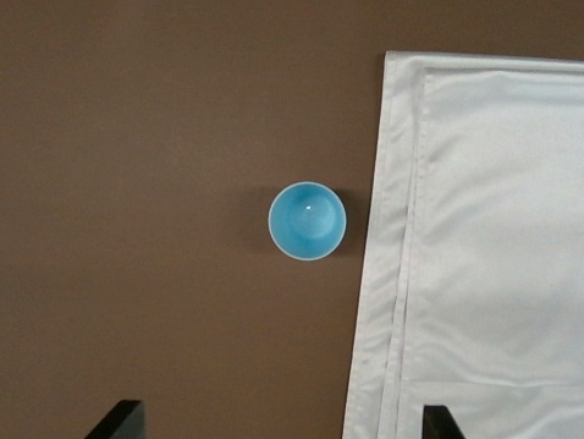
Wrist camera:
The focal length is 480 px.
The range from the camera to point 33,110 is 22.6 inches.
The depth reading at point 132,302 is 22.7 inches.
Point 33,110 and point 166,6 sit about 7.8 inches from each other.
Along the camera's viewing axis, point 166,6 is 21.7 inches out.
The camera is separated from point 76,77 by 22.3 inches.
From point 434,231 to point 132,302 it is 14.4 inches.
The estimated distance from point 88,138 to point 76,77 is 2.8 inches.
